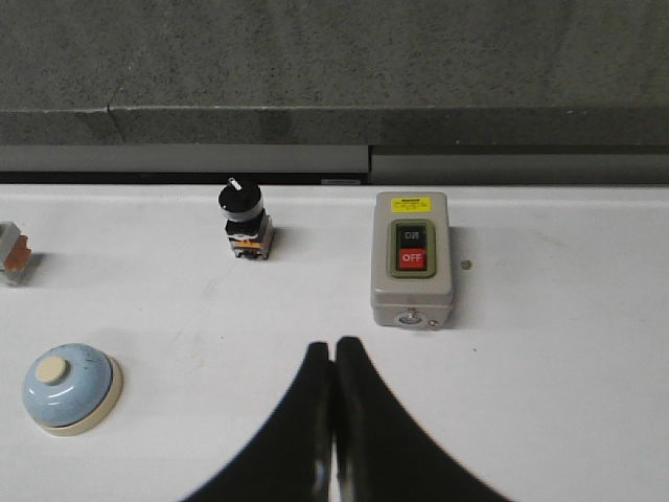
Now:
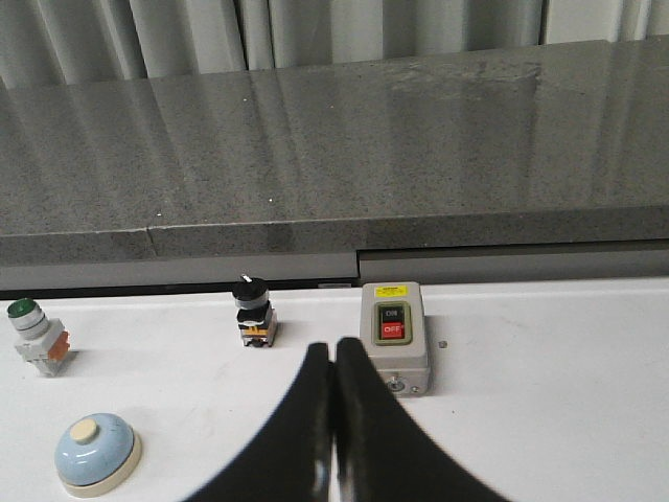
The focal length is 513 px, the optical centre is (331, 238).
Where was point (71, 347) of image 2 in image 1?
[33, 251]
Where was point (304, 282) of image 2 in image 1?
[305, 177]
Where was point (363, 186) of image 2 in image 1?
[382, 58]
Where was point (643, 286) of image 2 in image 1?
out of view
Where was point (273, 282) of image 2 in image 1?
[267, 175]
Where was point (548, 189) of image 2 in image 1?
[621, 74]
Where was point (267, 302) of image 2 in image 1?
[261, 211]
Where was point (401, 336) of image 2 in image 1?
[423, 267]
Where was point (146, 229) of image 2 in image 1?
[107, 110]
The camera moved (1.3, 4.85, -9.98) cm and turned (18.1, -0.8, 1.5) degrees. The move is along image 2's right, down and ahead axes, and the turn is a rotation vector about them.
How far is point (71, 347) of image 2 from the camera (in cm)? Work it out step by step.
Same point in image 1: (33, 251)
Lens distortion: small
Without the rotation = (33, 251) rotated by (-18.1, 0.8, -1.5) degrees = (27, 428)
Disparity in y = 428 - 347 = 81 px
Pixels from centre = 428 - 238 = 190 px
Depth = (focal length * move down - pixels from centre * move ahead) / disparity = (513 * 4.85 - 190 * (-9.98)) / 81 = (2488.05 - (-1896.2)) / 81 = 4384.25 / 81 = 54.1 cm
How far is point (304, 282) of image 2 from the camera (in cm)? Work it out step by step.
Same point in image 1: (305, 177)
Lens distortion: small
Without the rotation = (305, 177) rotated by (-18.1, 0.8, -1.5) degrees = (312, 341)
Disparity in y = 341 - 282 = 59 px
Pixels from centre = 341 - 238 = 103 px
Depth = (focal length * move down - pixels from centre * move ahead) / disparity = (513 * 4.85 - 103 * (-9.98)) / 59 = (2488.05 - (-1027.94)) / 59 = 3515.99 / 59 = 59.6 cm
